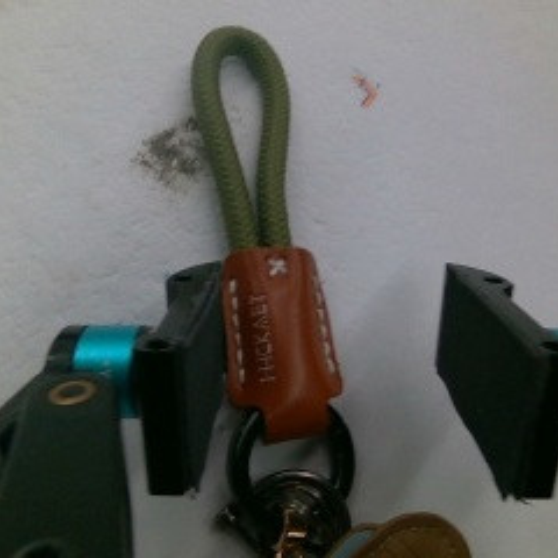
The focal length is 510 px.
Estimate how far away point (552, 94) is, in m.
0.154
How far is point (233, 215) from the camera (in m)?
0.122
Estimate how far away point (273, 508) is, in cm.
10.4
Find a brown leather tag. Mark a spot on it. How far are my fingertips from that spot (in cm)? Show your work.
Where the fingertips would meet: at (326, 312), depth ≈ 11.4 cm
Brown leather tag: at (284, 377), depth ≈ 10.4 cm
Forward = object depth - fingertip depth = 10.4 - 11.4 = -1.0 cm
Right of the fingertips ≈ -0.9 cm
Down from the fingertips ≈ 1.3 cm
Straight-line distance = √(forward² + right² + down²) = √((-1.0)² + (-0.9)² + 1.3²) = 1.9 cm
